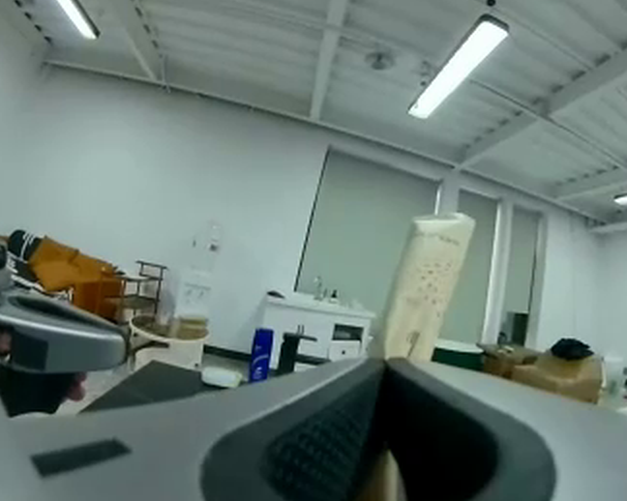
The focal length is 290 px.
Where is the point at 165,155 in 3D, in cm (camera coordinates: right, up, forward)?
(-177.2, 105.6, 329.1)

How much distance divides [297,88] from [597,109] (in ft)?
10.144

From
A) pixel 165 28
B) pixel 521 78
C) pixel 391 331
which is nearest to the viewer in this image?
pixel 391 331

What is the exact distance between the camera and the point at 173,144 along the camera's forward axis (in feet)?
10.832

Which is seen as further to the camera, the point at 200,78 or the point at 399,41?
the point at 200,78

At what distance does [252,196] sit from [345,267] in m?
1.360

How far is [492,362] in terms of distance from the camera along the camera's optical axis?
2.831 metres

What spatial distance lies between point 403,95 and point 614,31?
1.947 meters

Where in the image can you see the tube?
[422, 285]

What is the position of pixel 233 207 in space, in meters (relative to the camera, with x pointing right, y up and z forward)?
(-0.916, 0.467, 3.342)

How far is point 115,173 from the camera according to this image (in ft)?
10.572

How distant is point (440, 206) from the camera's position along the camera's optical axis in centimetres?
355.7

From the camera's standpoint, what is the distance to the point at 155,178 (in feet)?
10.728

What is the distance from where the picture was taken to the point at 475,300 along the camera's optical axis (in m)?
3.576

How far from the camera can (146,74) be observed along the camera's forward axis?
3.072 metres

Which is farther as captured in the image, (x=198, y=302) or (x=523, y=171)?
(x=523, y=171)

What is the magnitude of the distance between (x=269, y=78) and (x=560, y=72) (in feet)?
9.331

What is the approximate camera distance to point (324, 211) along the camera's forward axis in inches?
136.95
